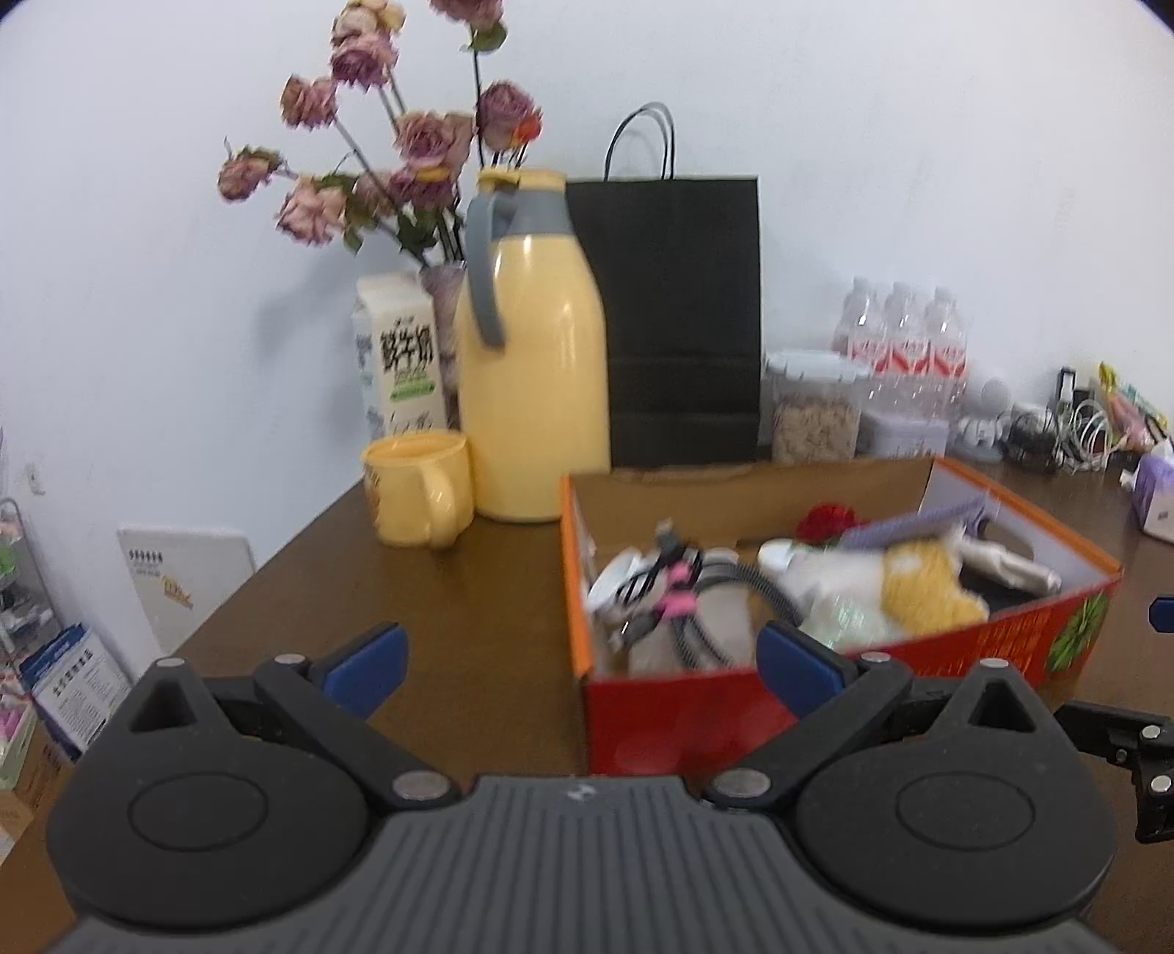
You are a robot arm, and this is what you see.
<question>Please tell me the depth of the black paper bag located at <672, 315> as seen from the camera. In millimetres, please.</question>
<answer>~564 millimetres</answer>
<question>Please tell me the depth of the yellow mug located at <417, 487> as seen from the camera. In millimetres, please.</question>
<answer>~430 millimetres</answer>
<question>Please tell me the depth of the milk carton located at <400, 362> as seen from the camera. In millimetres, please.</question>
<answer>~535 millimetres</answer>
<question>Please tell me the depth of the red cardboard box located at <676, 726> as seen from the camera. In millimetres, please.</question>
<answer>~198 millimetres</answer>
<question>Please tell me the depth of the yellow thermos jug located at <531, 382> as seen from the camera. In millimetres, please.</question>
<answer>~452 millimetres</answer>
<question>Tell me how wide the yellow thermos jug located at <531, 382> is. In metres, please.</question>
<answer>~0.132 metres</answer>
